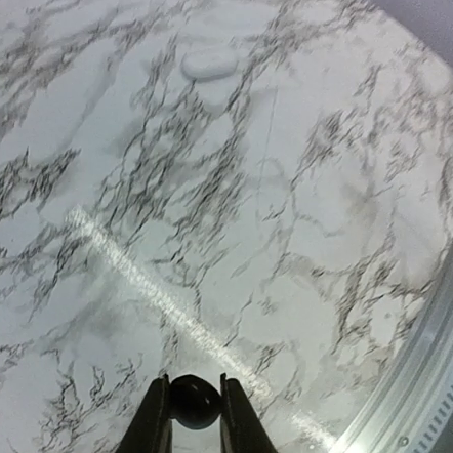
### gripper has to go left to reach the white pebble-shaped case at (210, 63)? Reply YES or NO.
NO

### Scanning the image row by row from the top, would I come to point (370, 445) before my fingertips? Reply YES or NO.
NO

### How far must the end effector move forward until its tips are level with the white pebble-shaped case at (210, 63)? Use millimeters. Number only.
364

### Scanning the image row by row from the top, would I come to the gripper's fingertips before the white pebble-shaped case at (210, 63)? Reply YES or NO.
NO

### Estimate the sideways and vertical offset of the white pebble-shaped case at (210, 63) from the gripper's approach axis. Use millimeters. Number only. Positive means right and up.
19, 90

